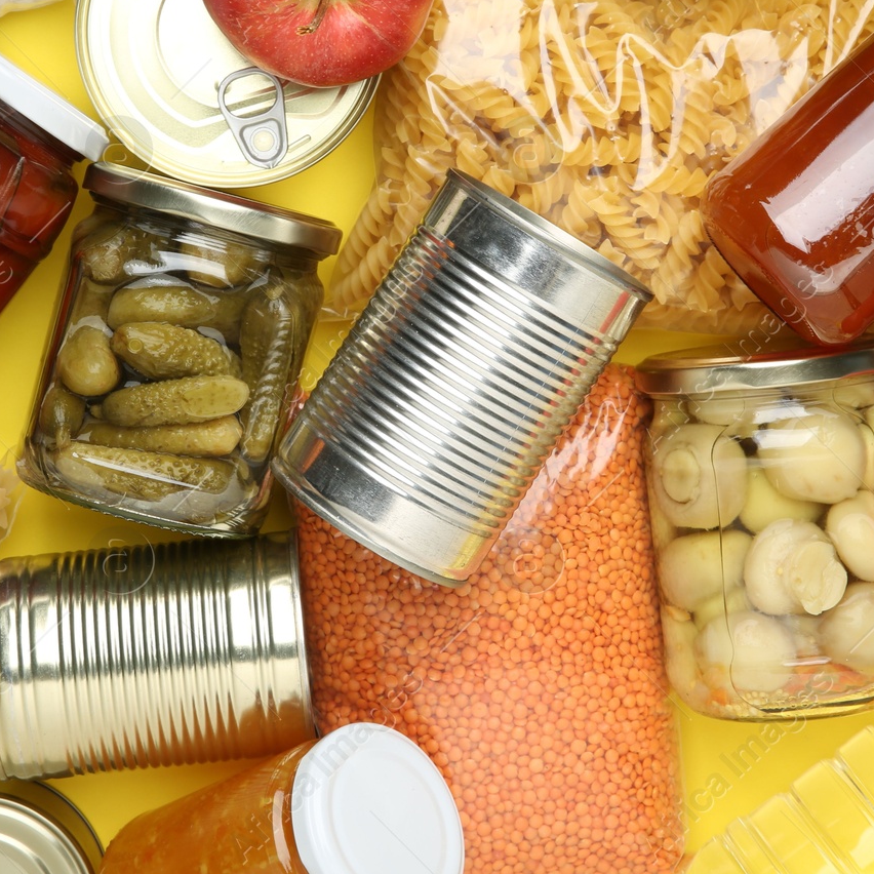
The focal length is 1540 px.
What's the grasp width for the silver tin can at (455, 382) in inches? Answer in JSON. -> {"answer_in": 2.7}
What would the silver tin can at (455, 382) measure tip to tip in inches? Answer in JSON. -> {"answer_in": 4.3}
